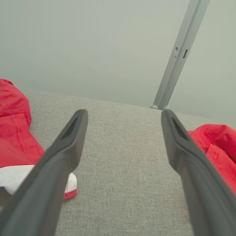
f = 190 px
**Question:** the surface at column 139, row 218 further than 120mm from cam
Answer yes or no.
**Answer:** yes

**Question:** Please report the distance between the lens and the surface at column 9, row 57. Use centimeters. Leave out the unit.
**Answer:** 65.9

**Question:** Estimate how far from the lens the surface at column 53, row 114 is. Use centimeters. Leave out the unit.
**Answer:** 35.7

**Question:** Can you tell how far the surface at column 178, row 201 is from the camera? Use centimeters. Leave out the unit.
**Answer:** 25.4

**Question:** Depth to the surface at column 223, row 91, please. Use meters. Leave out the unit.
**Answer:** 0.835

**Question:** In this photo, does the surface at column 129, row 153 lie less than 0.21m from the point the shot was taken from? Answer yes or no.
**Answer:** no

